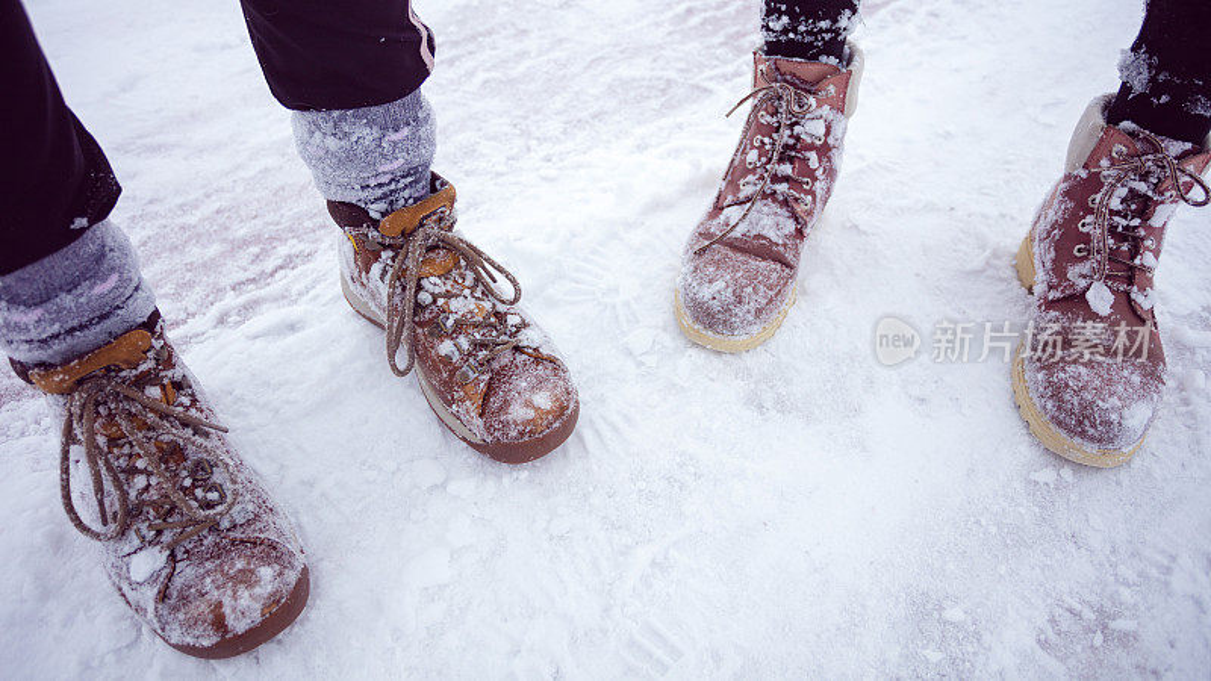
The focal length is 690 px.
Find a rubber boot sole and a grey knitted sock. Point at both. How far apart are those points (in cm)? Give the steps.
Rubber boot sole: pixel (456, 426), depth ≈ 51.3 cm
Grey knitted sock: pixel (370, 152), depth ≈ 47.3 cm
Difference in the image plane ≈ 20.1 cm
Depth difference = 51.3 − 47.3 = 4.0 cm
Total distance = √(difference in the image plane² + depth difference²) = √(20.1² + 4.0²) = 20.5 cm
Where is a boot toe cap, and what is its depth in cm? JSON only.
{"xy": [1098, 400], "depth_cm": 50.5}
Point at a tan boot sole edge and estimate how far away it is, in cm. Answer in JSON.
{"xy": [1036, 413], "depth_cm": 53.7}
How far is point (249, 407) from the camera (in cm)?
56.9
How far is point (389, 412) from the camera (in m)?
0.566
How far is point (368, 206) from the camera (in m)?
0.502
